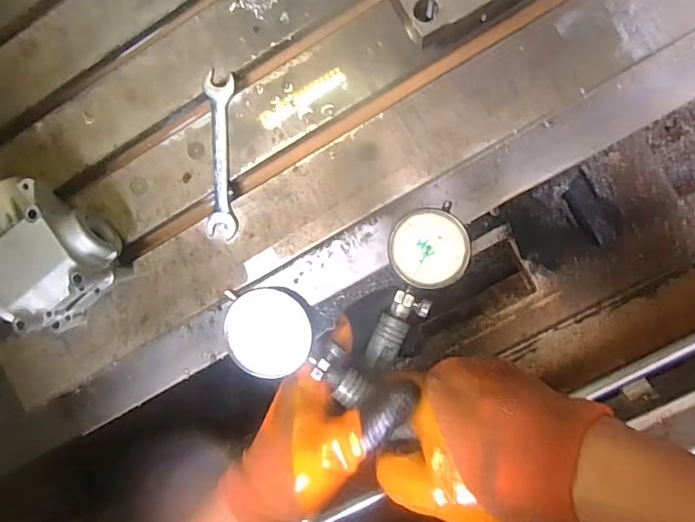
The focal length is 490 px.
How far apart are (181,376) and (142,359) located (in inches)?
2.32

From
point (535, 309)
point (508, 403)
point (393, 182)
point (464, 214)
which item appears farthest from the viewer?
point (535, 309)

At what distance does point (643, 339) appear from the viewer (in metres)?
0.880

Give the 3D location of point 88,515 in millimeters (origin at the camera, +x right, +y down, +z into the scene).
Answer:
(-618, 599, 1188)

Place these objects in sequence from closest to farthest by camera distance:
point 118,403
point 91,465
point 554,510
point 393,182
1. point 554,510
2. point 393,182
3. point 118,403
4. point 91,465

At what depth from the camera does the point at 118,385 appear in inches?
26.36

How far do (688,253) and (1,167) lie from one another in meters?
1.141

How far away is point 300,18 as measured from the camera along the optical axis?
0.514 meters

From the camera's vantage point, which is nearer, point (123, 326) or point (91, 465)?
point (123, 326)

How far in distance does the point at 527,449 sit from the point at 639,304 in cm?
82.5

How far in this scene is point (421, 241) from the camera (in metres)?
0.346

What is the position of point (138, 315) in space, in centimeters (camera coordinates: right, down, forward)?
(-24.3, 6.2, 56.6)

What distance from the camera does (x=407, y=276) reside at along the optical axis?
1.141 ft

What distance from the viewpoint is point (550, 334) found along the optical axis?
1006 mm

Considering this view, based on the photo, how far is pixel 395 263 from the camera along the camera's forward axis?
34.8 cm

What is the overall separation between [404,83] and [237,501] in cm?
40.6

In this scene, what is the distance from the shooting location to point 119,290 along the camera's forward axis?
56.5cm

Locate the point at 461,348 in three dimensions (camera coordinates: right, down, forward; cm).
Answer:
(23.1, 17.7, 104.6)

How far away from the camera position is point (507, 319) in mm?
1035

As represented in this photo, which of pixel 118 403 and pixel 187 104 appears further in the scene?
pixel 118 403

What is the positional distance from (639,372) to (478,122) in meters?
0.412

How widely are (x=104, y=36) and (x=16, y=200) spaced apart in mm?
206
